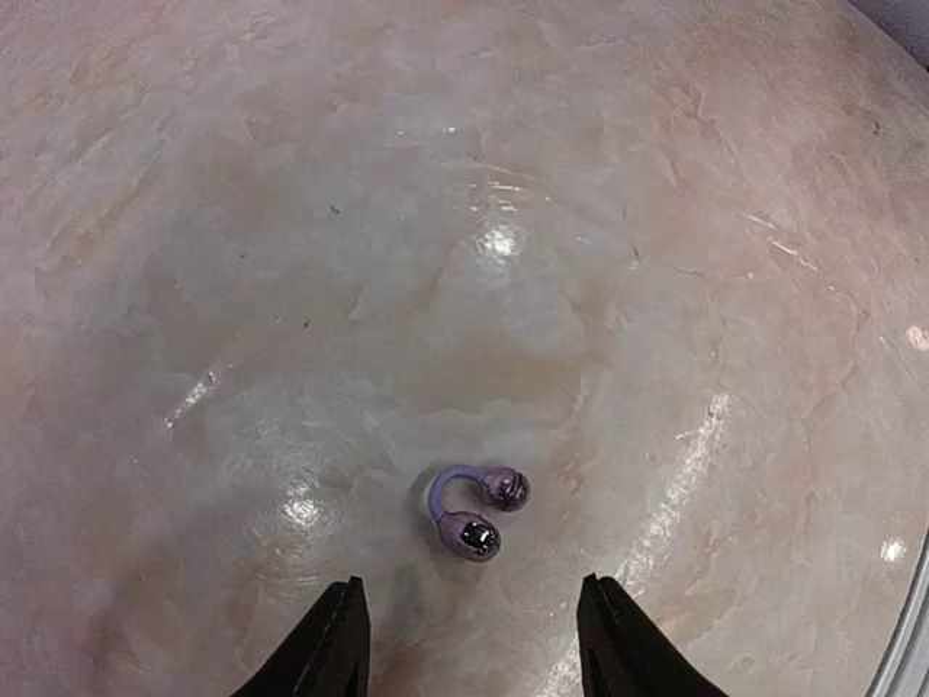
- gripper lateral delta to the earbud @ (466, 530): Left 1 mm
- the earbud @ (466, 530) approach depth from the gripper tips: 41 mm
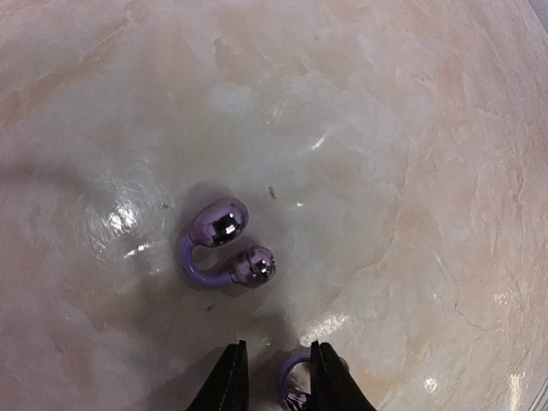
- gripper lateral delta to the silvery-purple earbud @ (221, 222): Left 16 mm
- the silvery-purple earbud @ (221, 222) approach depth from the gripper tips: 12 mm
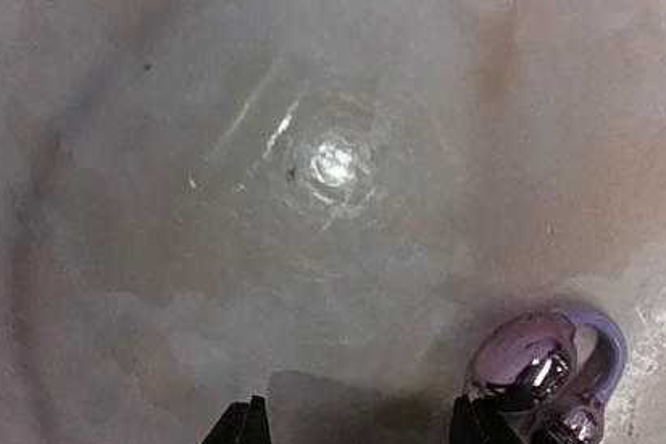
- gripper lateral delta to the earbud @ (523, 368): Right 28 mm
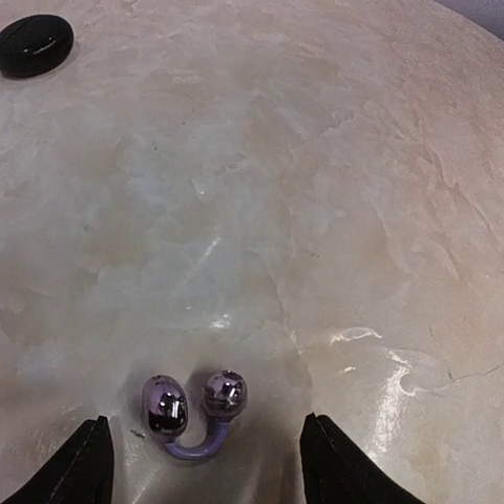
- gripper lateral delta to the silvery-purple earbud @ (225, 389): Right 5 mm
